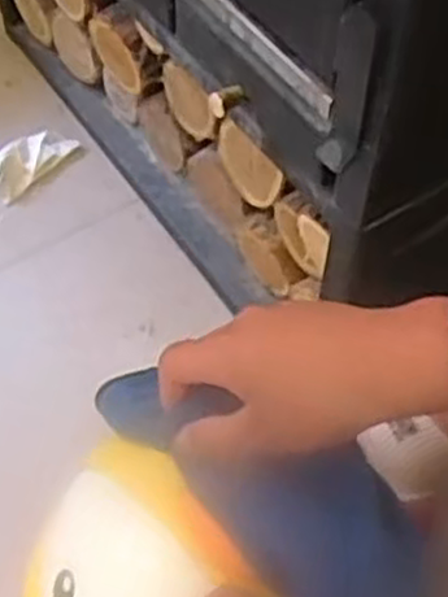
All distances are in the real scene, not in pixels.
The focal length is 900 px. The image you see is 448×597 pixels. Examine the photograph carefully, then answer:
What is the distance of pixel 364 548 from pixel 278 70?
0.353m

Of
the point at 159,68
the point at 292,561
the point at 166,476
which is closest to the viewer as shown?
the point at 292,561

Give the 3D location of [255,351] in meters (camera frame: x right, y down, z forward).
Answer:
(0.014, 0.024, 0.420)

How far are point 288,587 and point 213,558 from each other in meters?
0.040

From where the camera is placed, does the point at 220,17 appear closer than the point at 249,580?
No

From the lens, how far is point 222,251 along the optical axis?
0.972m

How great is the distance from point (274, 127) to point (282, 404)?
0.322m

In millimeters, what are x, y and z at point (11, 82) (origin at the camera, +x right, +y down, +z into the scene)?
(-271, -275, 1136)

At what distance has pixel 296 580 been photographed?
406 millimetres

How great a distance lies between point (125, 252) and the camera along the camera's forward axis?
0.999 metres

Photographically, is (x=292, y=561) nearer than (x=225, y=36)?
Yes

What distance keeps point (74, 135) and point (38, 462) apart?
0.399 metres

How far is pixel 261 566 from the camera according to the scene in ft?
1.351

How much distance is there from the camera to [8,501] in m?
0.907

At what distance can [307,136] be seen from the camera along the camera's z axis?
2.119ft

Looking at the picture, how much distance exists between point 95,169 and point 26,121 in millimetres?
117

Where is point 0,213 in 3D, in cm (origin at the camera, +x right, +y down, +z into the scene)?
(-25.3, -9.6, 101.0)

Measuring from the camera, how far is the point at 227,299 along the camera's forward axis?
976 mm

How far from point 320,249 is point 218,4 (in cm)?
22.1

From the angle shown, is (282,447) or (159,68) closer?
(282,447)

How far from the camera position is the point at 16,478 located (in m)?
0.917

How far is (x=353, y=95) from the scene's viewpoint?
22.33 inches

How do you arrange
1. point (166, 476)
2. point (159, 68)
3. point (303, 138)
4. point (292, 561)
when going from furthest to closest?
point (159, 68), point (303, 138), point (166, 476), point (292, 561)
